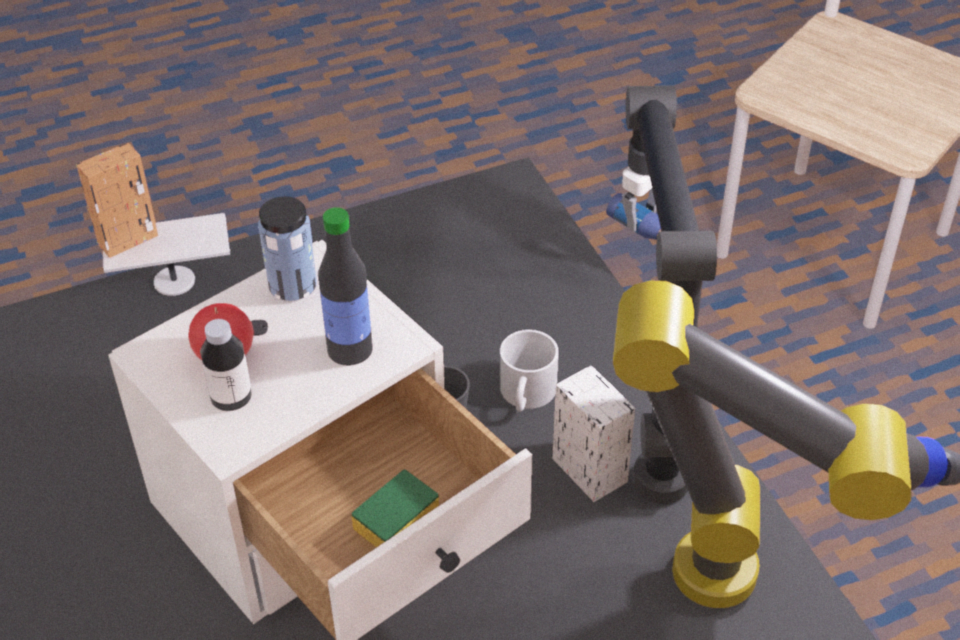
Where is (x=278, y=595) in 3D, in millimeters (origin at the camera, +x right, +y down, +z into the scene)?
(-270, 370, 1907)

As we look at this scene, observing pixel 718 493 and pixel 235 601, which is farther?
pixel 235 601

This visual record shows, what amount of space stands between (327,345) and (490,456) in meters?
0.253

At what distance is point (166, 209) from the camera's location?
346.5 cm

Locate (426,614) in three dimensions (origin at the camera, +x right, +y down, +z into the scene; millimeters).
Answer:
(-73, 401, 1936)

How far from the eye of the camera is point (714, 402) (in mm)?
1623

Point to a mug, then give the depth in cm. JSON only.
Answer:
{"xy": [528, 358], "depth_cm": 223.6}

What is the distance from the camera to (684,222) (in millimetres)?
1823

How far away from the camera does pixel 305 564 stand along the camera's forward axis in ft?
5.480

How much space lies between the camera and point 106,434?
2164 millimetres

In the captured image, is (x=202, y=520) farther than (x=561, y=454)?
No

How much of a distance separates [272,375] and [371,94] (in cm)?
207.2

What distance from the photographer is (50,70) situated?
3.871 m

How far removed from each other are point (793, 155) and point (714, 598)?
6.257 ft

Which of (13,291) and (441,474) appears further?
(13,291)

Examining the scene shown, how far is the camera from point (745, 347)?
3.125m

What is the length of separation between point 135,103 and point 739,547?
8.032ft

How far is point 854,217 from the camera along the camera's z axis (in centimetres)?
342.1

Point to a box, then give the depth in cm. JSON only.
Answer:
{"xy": [592, 433], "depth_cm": 197.2}
